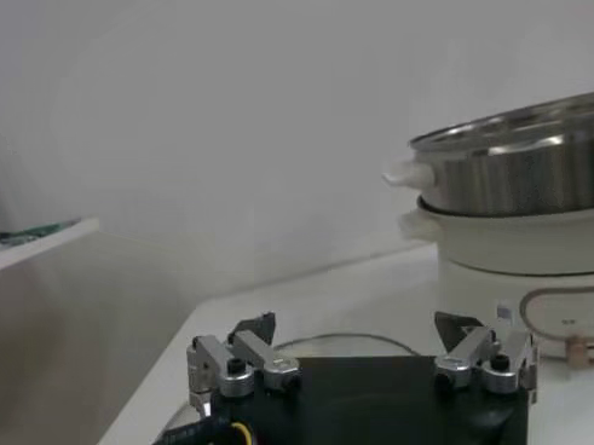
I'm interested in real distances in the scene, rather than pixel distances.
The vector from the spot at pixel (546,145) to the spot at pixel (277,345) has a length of 0.403 m.
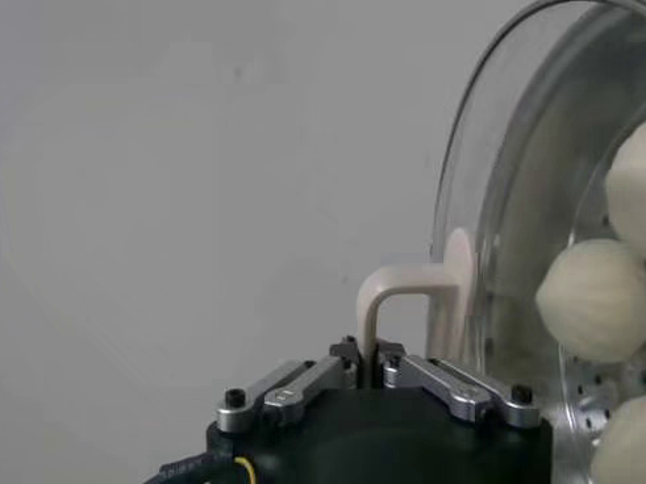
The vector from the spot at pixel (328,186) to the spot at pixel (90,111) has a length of 0.285 m.
